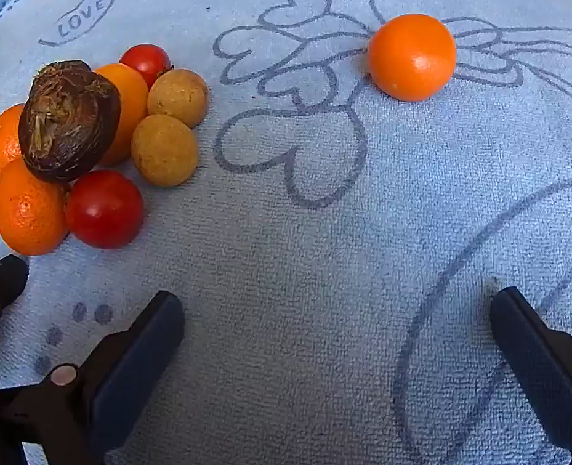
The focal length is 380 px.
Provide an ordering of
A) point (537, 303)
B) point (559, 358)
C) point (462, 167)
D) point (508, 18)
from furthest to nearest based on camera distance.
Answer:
1. point (508, 18)
2. point (462, 167)
3. point (537, 303)
4. point (559, 358)

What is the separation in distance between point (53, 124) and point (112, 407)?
3.49 inches

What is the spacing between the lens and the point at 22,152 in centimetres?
10.9

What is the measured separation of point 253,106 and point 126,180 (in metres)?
0.065

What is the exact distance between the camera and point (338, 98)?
0.153 m

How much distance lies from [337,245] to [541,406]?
79mm

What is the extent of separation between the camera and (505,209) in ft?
0.388

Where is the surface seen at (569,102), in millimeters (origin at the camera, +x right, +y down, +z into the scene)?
(136, -60, 138)

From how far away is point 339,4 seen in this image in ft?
0.619

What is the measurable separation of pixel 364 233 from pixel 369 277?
1.6 cm

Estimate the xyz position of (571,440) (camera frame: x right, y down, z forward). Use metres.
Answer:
(0.057, 0.047, 0.054)

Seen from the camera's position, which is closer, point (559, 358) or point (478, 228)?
point (559, 358)

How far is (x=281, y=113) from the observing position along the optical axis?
153mm

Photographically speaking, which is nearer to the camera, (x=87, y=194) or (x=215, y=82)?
(x=87, y=194)

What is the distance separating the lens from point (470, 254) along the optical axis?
0.113 m

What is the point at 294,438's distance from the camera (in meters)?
0.095

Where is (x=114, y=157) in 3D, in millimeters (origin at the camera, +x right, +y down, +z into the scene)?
(-73, -29, 146)

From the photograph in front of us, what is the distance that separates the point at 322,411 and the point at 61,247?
0.116 meters

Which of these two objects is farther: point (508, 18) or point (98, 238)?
point (508, 18)

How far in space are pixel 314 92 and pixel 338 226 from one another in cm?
6.7

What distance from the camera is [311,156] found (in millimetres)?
141

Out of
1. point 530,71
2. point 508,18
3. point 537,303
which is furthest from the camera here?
point 508,18

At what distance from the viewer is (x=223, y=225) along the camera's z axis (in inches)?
5.16
